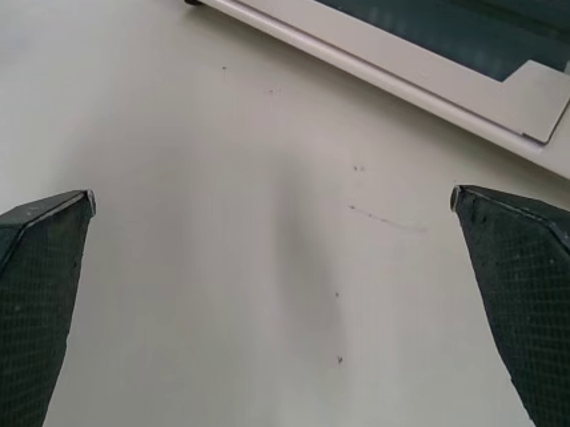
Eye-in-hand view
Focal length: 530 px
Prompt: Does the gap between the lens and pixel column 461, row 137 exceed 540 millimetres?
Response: no

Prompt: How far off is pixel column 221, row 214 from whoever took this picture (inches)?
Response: around 8.7 inches

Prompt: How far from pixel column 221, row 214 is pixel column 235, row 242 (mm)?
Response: around 15 millimetres

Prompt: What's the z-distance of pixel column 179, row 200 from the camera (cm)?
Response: around 22.4 centimetres

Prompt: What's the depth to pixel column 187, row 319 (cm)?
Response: around 18.4 centimetres

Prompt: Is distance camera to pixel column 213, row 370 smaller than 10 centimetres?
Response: no

